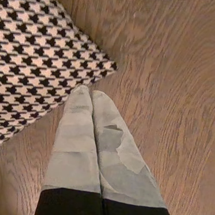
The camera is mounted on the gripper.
Prompt: please estimate depth for the spot at pixel 31,149
Answer in centimetres. Roughly is fine. Say it as you would aloud.
Response: Fifty-three centimetres.

Prompt: How far is the spot at pixel 129,107 from where the picture was taken (centimetres)? Roughly is fine. Say it as you would aloud.
Response: Fifty-five centimetres.

Prompt: By how much does the camera's distance to the spot at pixel 179,208 exceed its distance to the spot at pixel 22,27 (centimetres)? Roughly is fine. Say it as you would aloud.
Response: Twenty-three centimetres.

Prompt: Tell me the distance from the viewpoint to the spot at pixel 42,36. Answer in centimetres. Roughly is fine. Say it as you would aloud.
Response: Forty centimetres.

Prompt: Along the viewing direction, how far away is the spot at pixel 34,33 (centimetres)? Roughly is fine. Say it as you would aloud.
Response: Thirty-nine centimetres.

Prompt: Are the camera and the spot at pixel 35,82 separated by more than 90 centimetres? Reply YES or NO.
Response: NO.

